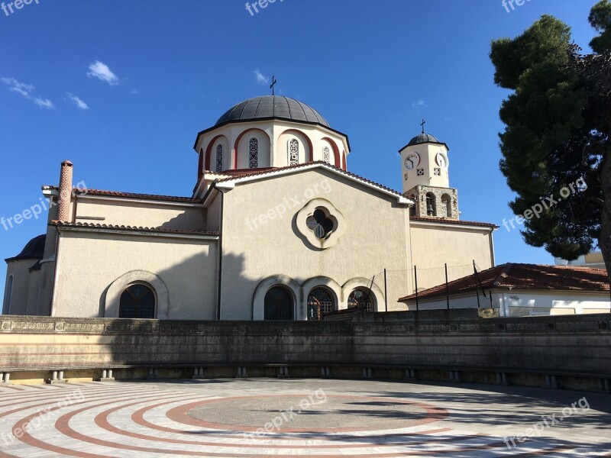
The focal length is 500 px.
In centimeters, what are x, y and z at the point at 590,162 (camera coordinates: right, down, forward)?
(956, -224, 1683)

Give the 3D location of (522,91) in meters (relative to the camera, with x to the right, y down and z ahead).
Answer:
(6.94, -4.42, 16.09)

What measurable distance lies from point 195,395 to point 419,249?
1811 centimetres

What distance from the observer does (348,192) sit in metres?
25.6

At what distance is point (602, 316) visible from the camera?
13578mm

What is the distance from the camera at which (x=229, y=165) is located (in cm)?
2919

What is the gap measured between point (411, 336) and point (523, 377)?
13.4ft

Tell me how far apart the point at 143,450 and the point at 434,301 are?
16842 mm

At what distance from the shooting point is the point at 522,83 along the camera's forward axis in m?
16.2

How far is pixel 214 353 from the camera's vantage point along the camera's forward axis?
1864 centimetres

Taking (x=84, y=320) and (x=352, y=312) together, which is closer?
(x=84, y=320)

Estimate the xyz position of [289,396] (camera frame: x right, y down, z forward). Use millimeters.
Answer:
(-397, 4255, 12742)

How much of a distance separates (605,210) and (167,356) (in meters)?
15.3

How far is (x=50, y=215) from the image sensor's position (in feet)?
81.3

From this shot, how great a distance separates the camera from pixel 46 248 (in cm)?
2339

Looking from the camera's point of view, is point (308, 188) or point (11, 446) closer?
point (11, 446)

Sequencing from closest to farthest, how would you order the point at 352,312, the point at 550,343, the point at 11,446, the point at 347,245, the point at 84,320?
the point at 11,446 → the point at 550,343 → the point at 84,320 → the point at 352,312 → the point at 347,245

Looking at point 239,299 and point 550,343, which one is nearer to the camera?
point 550,343

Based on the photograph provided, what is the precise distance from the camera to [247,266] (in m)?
22.6

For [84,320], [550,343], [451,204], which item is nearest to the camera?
[550,343]

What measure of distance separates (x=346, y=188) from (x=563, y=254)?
35.6 ft

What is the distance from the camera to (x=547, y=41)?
1631 centimetres

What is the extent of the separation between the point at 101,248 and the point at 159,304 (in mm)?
3340
